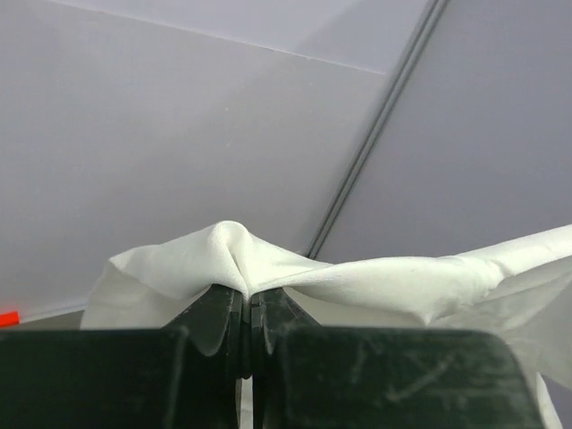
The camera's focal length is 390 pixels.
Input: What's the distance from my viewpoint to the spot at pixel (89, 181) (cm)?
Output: Maybe 65.5 centimeters.
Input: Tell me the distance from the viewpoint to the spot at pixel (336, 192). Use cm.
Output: That's 114.2 centimeters.
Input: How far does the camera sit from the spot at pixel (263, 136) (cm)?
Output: 84.4 centimeters or so.
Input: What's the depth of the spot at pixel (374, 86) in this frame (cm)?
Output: The spot at pixel (374, 86) sits about 95.9 centimeters away.
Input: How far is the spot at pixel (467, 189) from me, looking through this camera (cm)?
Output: Approximately 89.7 centimeters.
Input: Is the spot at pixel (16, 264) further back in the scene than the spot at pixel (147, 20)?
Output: yes
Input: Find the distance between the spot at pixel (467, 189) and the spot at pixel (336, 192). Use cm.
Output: Somewhere around 35.7 centimeters.
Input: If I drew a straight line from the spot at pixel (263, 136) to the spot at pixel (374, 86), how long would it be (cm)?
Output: 32.0 centimeters
